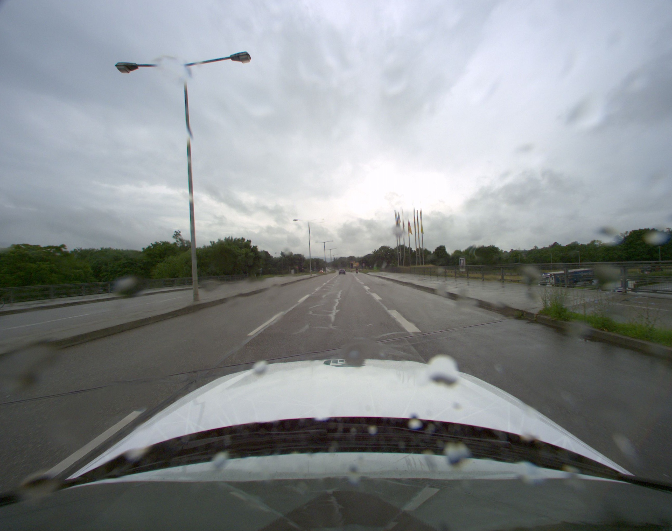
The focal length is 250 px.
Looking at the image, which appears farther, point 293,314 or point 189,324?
point 293,314

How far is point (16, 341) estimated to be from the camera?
15.3 feet

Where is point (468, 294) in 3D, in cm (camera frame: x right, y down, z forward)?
(534, 125, 1052)

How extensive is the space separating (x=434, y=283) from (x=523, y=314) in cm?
989

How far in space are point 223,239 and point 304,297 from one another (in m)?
52.2

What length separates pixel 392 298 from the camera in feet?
37.8

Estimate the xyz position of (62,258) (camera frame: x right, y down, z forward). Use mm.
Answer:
(-62364, -1108, 56407)

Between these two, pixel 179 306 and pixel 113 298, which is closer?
pixel 179 306

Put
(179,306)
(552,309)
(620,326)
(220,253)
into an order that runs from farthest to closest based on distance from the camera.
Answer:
(220,253) → (179,306) → (552,309) → (620,326)

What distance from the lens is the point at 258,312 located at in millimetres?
8552

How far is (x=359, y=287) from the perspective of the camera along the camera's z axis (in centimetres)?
1810

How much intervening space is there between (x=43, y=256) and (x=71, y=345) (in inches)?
2857

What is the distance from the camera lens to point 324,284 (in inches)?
890

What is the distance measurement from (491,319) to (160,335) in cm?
800

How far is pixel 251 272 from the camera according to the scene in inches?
2374

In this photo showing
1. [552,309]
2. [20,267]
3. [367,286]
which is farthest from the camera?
[20,267]

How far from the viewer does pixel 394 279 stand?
84.3 feet

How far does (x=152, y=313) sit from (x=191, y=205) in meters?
5.14

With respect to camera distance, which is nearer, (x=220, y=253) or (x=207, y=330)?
(x=207, y=330)

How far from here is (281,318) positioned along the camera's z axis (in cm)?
741

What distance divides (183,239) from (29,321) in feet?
203

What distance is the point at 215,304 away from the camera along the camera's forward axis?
1082cm

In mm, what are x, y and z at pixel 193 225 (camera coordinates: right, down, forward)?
(-6321, -1642, 10828)
